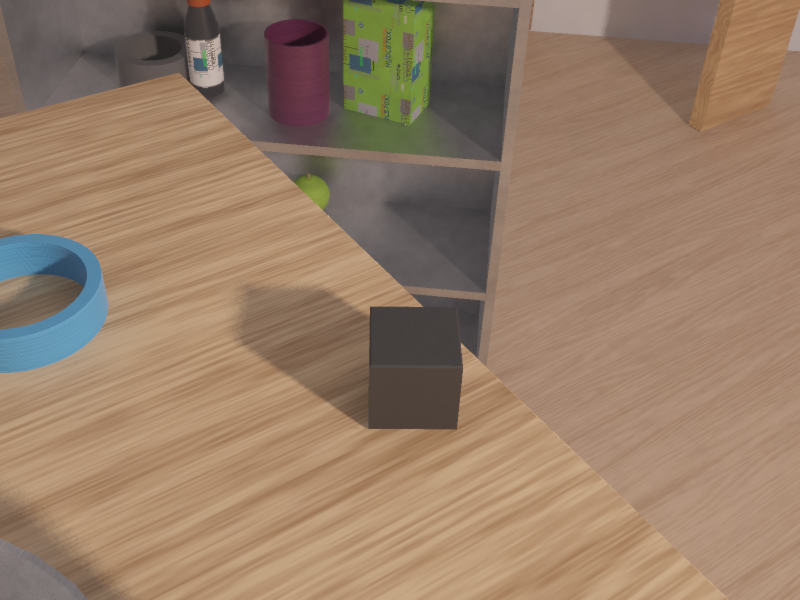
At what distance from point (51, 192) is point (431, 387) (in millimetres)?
321

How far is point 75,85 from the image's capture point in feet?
4.36

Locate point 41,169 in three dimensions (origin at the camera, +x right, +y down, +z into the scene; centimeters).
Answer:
(-24.6, -9.0, 66.4)

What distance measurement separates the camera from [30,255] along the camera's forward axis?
0.57 metres

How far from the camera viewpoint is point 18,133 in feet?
2.29

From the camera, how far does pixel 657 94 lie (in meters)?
2.30

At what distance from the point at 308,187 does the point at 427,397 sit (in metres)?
1.00

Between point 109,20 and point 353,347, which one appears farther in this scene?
point 109,20

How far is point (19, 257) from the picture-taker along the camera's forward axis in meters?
0.57

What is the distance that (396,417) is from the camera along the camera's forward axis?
1.593ft

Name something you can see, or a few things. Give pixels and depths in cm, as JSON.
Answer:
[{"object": "block", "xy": [414, 368], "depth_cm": 46.4}]

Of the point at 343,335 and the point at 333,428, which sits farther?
the point at 343,335

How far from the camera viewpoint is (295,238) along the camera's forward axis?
2.011 ft

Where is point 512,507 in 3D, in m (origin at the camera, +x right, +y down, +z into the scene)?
(0.053, 0.098, 0.457)

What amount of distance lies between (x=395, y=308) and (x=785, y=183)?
1741 millimetres

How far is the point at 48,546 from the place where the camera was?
0.43 meters

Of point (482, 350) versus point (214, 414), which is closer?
point (214, 414)

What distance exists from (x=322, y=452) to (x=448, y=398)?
0.223 feet
